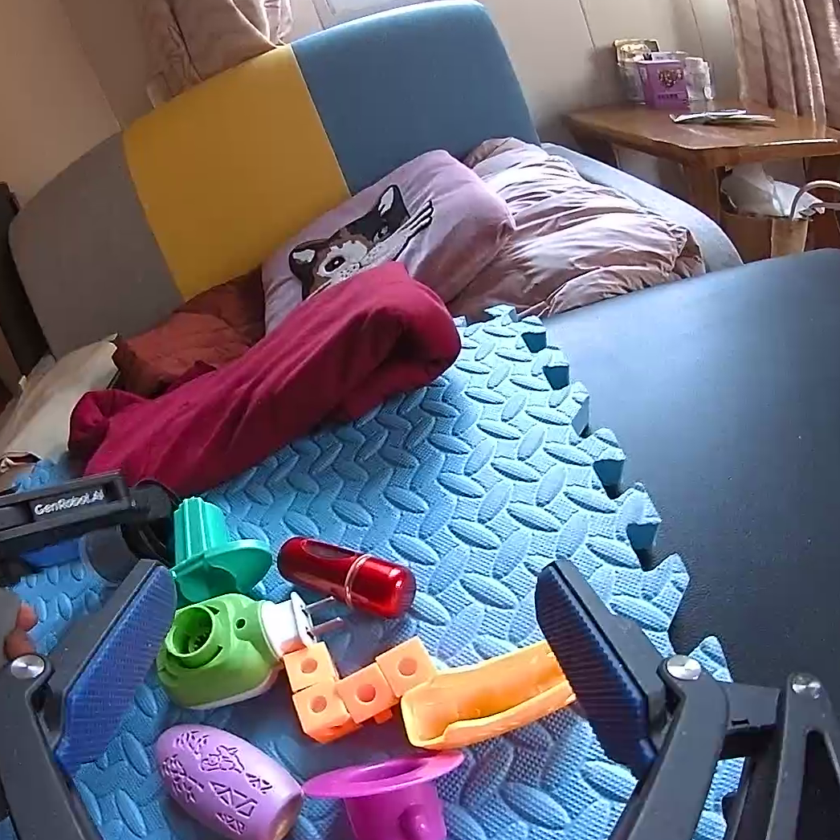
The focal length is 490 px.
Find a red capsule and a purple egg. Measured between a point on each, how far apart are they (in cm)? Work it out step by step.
Red capsule: at (346, 574), depth ~ 22.0 cm
Purple egg: at (226, 783), depth ~ 15.2 cm
Offset across the image ~ 8.6 cm
Depth offset = 22.0 - 15.2 = 6.8 cm
Distance = sqrt(offset across the image**2 + depth offset**2) = sqrt(8.6**2 + 6.8**2) = 11.0 cm
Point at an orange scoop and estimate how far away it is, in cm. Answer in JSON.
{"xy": [487, 695], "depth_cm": 15.9}
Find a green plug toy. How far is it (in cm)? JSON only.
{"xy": [214, 654], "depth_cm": 19.3}
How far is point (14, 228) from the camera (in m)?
0.876
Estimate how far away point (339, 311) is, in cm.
34.3
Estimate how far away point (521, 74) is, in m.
0.912
